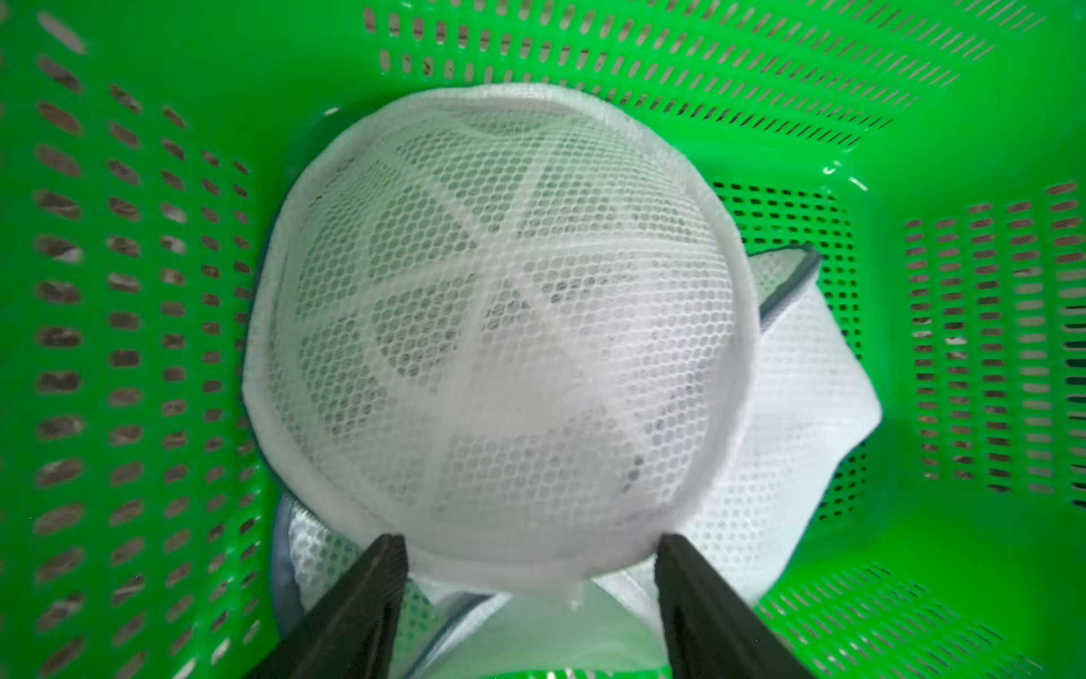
Of the white bag at <810, 411> and the round bag at <500, 329>, the one with the larger depth is the white bag.
The width of the round bag at <500, 329> is 141 mm.
